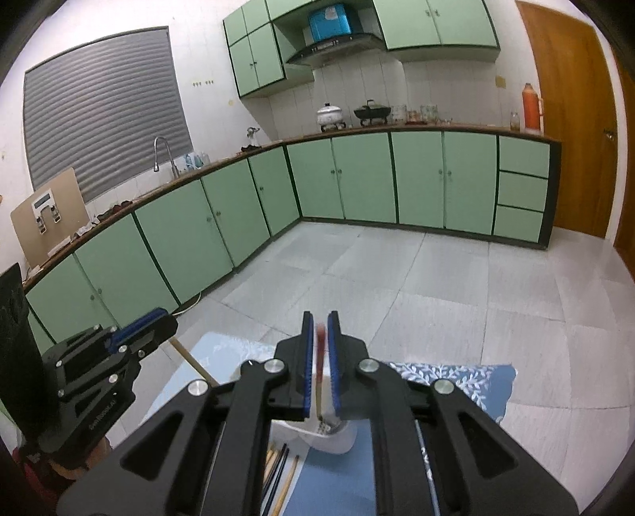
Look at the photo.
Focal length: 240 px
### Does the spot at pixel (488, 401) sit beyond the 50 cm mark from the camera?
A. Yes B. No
B. No

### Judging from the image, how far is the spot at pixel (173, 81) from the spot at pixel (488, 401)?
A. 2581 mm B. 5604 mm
A. 2581 mm

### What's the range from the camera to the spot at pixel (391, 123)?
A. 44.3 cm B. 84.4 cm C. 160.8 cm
C. 160.8 cm

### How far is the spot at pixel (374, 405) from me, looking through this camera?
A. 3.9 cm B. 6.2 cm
B. 6.2 cm

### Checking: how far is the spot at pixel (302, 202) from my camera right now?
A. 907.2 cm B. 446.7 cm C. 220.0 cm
C. 220.0 cm

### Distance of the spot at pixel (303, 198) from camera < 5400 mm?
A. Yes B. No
A. Yes

